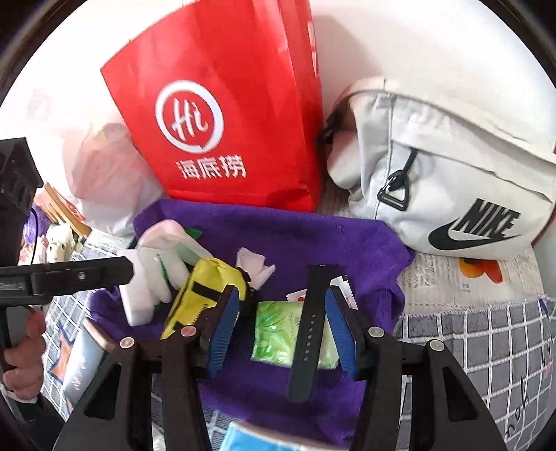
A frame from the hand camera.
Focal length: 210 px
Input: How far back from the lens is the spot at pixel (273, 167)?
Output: 208 mm
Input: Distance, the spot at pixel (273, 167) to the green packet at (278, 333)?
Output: 156 mm
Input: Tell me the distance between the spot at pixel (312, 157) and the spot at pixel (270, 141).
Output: 52 mm
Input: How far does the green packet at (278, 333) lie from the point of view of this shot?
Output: 163 mm
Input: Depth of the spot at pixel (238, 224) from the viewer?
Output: 261 mm
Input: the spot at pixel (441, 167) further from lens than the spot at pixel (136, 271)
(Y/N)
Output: N
